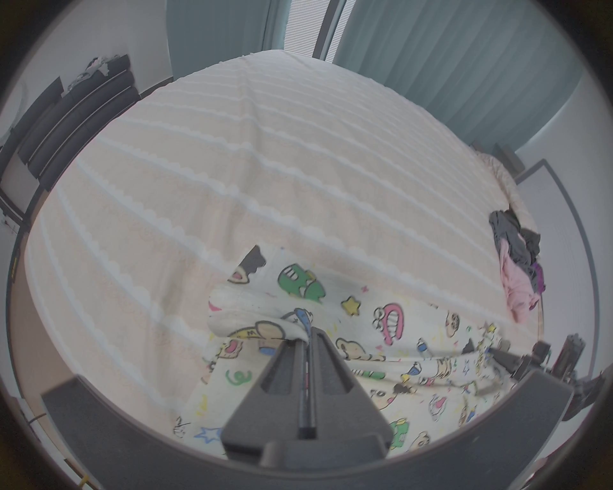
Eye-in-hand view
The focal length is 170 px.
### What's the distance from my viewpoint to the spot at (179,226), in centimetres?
Around 16.3 cm.

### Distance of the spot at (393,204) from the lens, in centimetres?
Around 25.3 cm.

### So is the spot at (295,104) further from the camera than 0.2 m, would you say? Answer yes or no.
Yes.

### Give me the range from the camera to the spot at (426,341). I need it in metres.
Around 0.162 m.

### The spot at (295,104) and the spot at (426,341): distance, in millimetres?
Around 507 mm.

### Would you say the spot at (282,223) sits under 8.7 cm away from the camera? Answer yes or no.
No.

